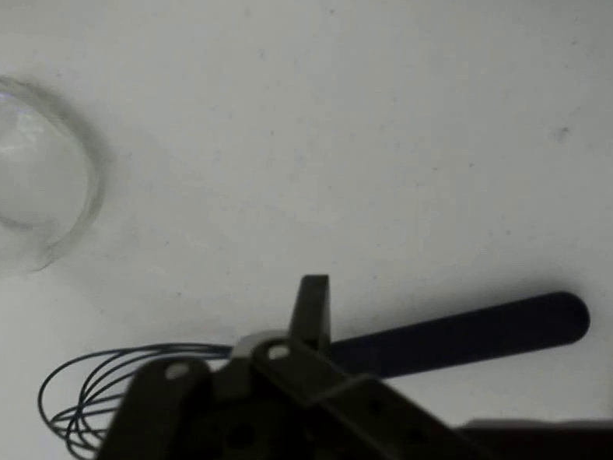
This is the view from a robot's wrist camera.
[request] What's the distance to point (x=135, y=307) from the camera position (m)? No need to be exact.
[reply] 0.31 m.
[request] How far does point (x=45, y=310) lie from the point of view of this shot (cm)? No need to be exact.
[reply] 32 cm.
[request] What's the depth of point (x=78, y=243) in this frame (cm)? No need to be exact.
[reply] 30 cm.
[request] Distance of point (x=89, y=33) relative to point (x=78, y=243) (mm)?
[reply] 102 mm.
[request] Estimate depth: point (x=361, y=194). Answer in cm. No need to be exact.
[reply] 26 cm.
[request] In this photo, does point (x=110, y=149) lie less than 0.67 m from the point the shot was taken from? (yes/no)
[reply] Yes.
